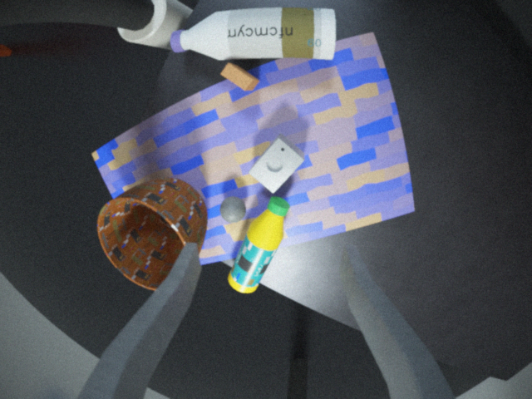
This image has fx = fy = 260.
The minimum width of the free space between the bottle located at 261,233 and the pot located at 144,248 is 2 in.
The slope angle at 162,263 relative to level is 84°.
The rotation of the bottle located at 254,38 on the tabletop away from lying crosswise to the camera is 0°.
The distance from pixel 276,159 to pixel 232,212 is 4 in.
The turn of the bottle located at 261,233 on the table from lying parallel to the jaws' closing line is 69°.
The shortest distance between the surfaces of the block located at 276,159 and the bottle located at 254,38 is 4 in.
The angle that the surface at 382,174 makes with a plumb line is 90°.
